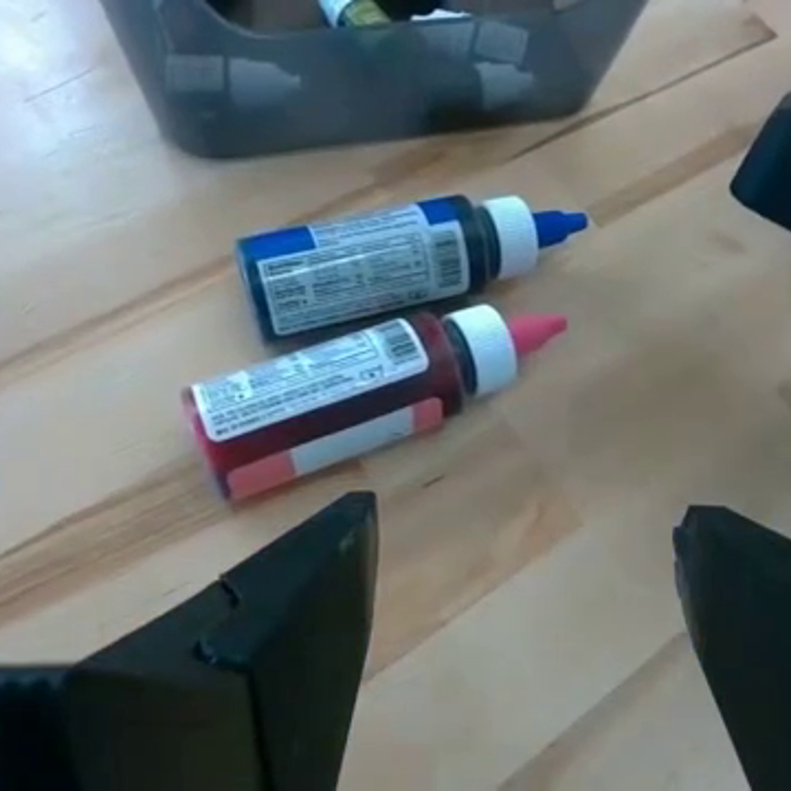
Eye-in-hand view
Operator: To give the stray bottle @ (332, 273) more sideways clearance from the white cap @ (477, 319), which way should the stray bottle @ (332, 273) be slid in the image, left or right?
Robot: left
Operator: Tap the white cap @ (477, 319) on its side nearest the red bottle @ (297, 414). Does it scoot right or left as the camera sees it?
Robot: right
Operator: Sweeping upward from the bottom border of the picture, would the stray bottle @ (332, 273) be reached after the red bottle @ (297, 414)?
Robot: yes
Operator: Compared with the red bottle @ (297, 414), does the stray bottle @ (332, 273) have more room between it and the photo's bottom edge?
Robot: yes
